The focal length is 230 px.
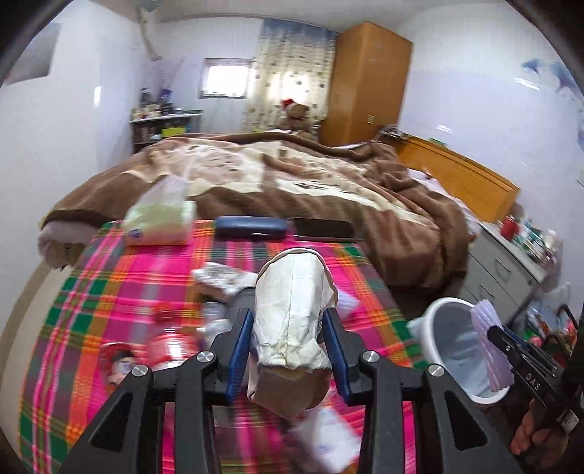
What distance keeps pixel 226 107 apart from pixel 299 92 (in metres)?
0.874

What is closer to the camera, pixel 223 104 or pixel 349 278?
pixel 349 278

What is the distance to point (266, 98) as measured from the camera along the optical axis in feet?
6.864

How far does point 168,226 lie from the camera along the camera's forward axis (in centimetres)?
35.6

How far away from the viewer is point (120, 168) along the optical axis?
65.5 centimetres

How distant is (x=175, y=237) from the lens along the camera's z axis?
36.8cm

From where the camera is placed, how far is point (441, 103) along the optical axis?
47.73 inches

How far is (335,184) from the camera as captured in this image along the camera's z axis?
94.5 centimetres

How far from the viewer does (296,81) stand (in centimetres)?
203.1

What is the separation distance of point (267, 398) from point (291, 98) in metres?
2.808

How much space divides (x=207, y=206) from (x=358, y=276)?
0.442 meters

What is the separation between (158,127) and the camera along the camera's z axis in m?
1.839

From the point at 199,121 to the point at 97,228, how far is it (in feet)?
7.441

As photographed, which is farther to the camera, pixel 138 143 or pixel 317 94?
pixel 317 94

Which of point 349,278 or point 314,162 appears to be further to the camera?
point 314,162

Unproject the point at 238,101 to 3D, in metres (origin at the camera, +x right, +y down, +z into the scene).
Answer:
(-0.588, -1.788, 2.108)

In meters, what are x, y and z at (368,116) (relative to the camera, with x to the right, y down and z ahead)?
(0.742, -1.319, 1.728)
